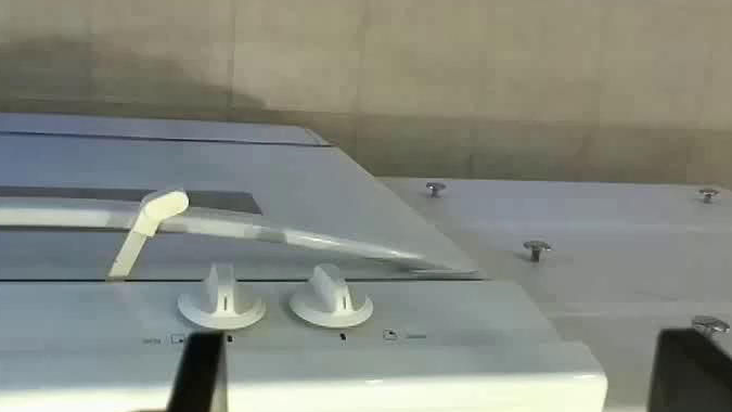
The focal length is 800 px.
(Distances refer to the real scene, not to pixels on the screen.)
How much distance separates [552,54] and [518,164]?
0.667 ft

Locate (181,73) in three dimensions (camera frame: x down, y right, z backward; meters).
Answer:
(-0.219, -0.306, -1.310)

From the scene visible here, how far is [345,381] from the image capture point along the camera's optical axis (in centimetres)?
48.6

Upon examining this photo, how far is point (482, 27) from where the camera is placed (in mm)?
1440

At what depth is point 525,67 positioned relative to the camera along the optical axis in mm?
1484

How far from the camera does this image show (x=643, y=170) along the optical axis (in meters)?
1.61

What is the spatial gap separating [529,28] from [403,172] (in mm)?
334

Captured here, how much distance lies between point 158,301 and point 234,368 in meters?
0.09

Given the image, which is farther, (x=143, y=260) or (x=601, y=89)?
(x=601, y=89)

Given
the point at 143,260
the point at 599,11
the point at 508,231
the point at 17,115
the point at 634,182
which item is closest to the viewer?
the point at 143,260

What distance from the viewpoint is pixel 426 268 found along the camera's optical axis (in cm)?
64.0

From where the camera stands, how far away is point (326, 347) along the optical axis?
50.9cm

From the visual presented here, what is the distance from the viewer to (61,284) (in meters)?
0.53

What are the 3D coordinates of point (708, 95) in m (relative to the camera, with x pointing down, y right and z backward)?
(-0.206, 0.649, -1.609)

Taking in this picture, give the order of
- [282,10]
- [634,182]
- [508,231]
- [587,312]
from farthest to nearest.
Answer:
[634,182] > [282,10] > [508,231] > [587,312]

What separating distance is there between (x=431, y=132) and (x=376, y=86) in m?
0.14

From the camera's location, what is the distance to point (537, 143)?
1.53 meters

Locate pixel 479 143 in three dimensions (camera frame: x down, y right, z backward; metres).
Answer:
(-0.112, 0.205, -1.498)

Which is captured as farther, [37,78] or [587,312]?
[37,78]

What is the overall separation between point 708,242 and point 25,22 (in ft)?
3.43

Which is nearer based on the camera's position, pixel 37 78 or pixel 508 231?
pixel 508 231

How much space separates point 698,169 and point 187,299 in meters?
1.37

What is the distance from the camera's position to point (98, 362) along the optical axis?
457mm
